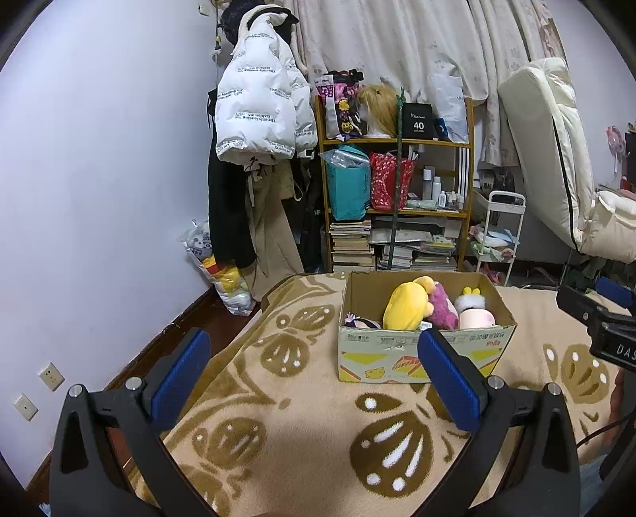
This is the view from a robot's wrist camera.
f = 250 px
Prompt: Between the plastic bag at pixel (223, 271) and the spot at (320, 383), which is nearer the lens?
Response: The spot at (320, 383)

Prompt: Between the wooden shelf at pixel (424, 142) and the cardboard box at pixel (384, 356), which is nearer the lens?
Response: The cardboard box

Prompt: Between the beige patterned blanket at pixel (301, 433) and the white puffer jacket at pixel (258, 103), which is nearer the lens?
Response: The beige patterned blanket

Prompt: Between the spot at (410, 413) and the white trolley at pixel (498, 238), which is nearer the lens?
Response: The spot at (410, 413)

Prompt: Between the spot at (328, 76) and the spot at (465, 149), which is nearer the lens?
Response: The spot at (328, 76)

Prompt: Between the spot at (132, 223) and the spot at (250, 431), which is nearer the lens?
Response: The spot at (250, 431)

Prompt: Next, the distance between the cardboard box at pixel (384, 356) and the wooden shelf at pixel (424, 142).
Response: About 94.4 centimetres

